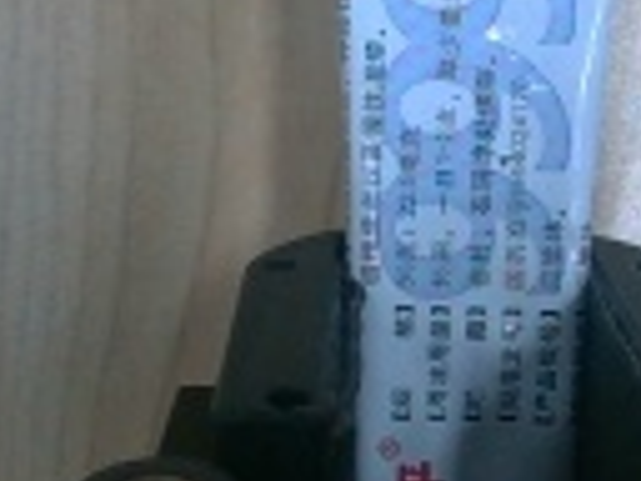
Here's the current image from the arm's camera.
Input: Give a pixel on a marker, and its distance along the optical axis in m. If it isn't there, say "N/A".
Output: N/A
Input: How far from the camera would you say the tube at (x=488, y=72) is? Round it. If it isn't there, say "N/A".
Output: It's 0.08 metres away.
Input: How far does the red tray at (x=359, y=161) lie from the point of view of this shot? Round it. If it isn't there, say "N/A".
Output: N/A
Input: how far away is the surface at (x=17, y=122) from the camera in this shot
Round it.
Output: The depth is 0.11 metres.
